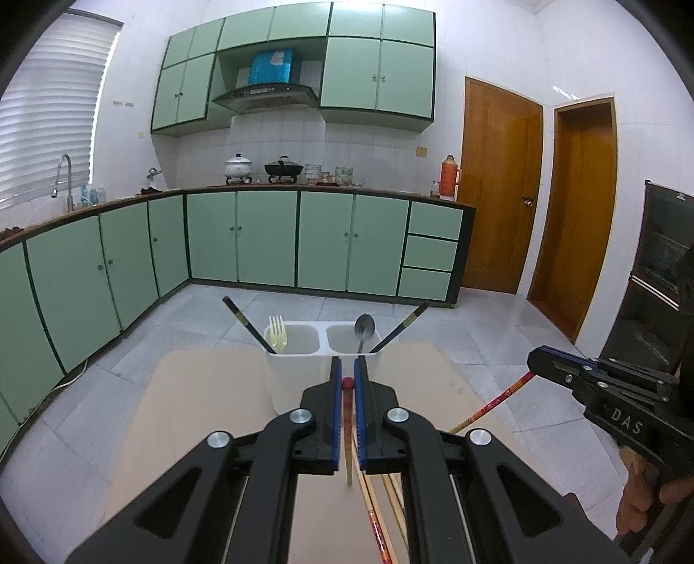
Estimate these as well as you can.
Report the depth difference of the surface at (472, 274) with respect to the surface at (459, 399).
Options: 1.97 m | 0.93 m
1.97 m
